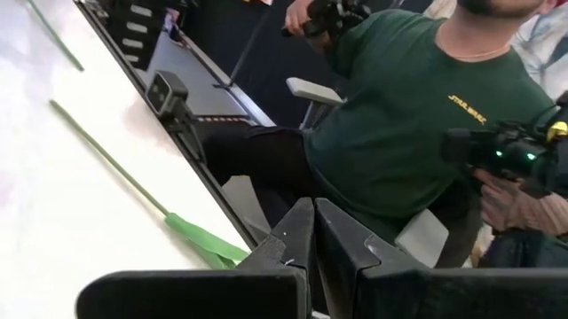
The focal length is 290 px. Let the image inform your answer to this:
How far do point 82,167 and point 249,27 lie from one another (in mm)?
2381

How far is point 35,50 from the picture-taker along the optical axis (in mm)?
348

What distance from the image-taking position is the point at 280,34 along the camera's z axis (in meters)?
2.236

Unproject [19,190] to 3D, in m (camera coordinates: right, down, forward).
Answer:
(-0.209, 0.022, 0.222)

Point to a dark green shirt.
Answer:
(399, 133)

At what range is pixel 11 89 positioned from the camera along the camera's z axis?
0.943 ft

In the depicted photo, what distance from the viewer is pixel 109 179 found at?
27.2cm

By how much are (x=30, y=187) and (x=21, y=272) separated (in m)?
0.075

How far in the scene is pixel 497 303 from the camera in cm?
3.6

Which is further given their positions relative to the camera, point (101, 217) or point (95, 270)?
point (101, 217)

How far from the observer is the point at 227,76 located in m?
2.610

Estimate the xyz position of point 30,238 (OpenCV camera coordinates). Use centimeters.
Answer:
(-18.2, 5.5, 20.2)

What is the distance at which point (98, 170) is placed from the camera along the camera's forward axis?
272 mm

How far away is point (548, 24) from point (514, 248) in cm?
137.4

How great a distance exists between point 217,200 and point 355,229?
26.7cm

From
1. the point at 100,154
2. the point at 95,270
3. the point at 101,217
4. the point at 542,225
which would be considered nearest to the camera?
the point at 95,270

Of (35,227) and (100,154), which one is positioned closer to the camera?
(35,227)

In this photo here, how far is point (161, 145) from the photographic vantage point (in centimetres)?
34.4
